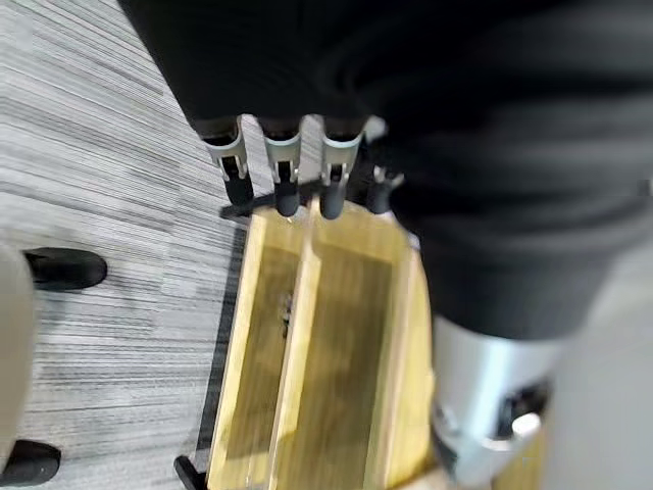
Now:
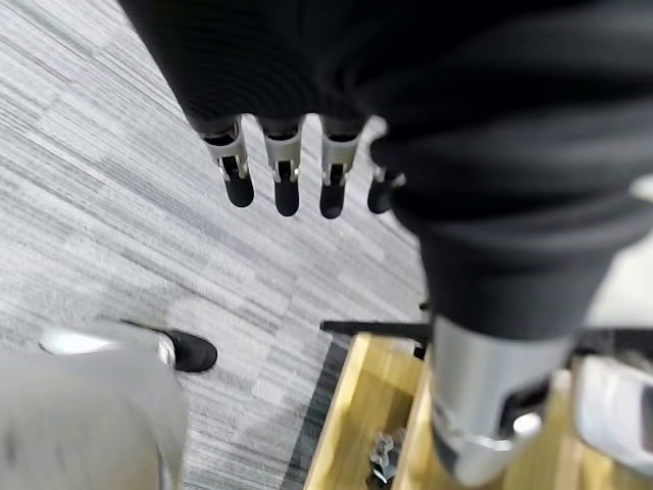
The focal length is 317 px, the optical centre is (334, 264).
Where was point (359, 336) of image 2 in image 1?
[255, 214]
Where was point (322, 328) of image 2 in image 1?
[222, 215]
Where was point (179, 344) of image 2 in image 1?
[55, 262]
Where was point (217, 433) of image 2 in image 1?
[135, 334]
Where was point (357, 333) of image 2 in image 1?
[253, 211]
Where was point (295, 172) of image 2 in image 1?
on the gripper
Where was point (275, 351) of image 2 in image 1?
[176, 248]
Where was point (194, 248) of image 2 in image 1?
[31, 149]
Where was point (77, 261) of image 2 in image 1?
out of view
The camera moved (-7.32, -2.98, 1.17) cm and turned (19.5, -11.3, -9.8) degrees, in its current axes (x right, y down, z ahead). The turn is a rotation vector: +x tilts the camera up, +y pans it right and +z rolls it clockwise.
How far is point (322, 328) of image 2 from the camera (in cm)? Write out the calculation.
Match in image 1: (222, 215)
Lens distortion: small
Corrected for the turn = (222, 215) rotated by (-19.5, 11.3, 9.8) degrees = (289, 311)
Shift in x = 289 - 322 = -33 px
Pixels from centre = 289 - 334 = -45 px
Depth = (focal length * move right - pixels from centre * move ahead) / shift = (317 * (-7.32) - (-45) * 1.17) / (-33) = (-2320.44 - (-52.65)) / (-33) = -2267.79 / (-33) = 68.7 cm
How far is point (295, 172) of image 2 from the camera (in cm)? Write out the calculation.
Match in image 1: it moves with the camera, so can't triangulate
Depth: about 17.3 cm
